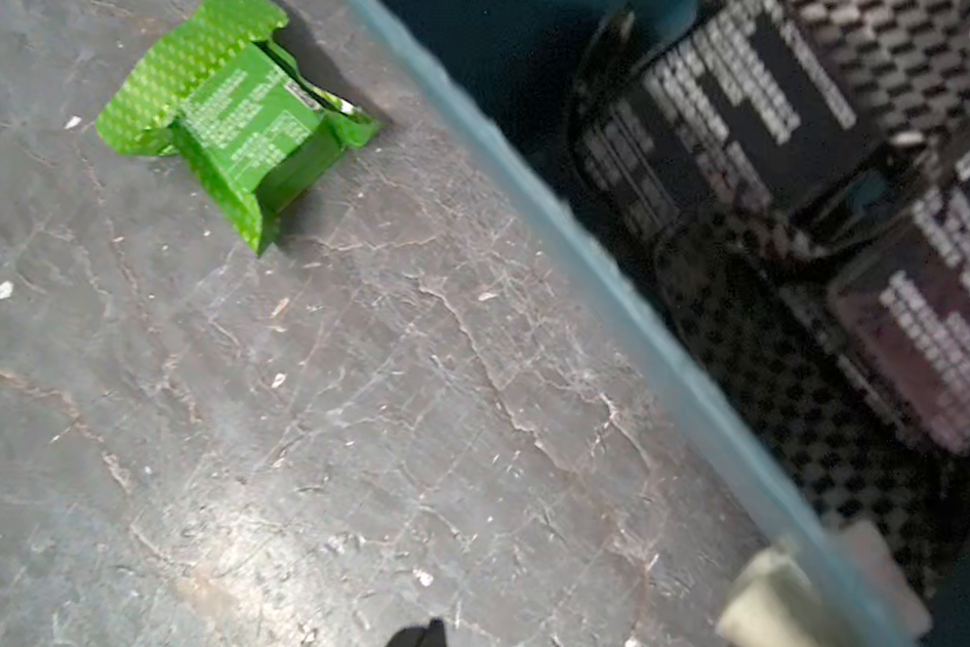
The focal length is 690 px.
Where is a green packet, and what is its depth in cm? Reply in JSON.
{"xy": [218, 96], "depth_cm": 22.1}
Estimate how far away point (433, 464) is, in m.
0.197
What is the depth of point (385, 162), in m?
0.228
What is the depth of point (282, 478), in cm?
20.2
